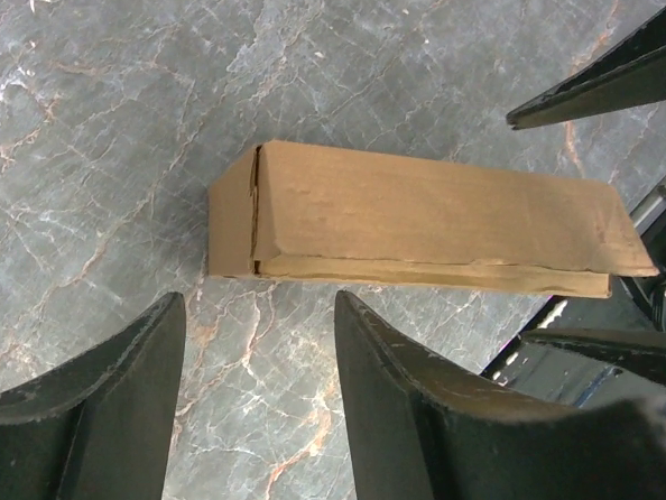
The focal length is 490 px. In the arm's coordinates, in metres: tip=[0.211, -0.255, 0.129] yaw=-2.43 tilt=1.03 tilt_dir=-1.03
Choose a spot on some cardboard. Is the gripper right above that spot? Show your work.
Cardboard: at (331, 213)
Where the gripper would land: (200, 302)
Offset right in the picture ≈ 0.030 m
Offset up in the picture ≈ 0.032 m
Picture right, in the arm's axes = (cos(yaw), sin(yaw)) = (cos(-2.43), sin(-2.43)) = (-0.757, -0.653)
Picture up, in the arm's axes = (-sin(yaw), cos(yaw)) = (0.653, -0.757)
Move = offset right × picture right + offset up × picture up = 0.030 × (-0.757, -0.653) + 0.032 × (0.653, -0.757) = (-0.002, -0.044) m
New position = tip + move = (0.211, -0.255) + (-0.002, -0.044) = (0.209, -0.299) m
Distance to move = √((-0.002)² + (-0.044)²) = 0.044 m
Lined up (within 0.02 m)? 0.044 ≥ 0.02, so no
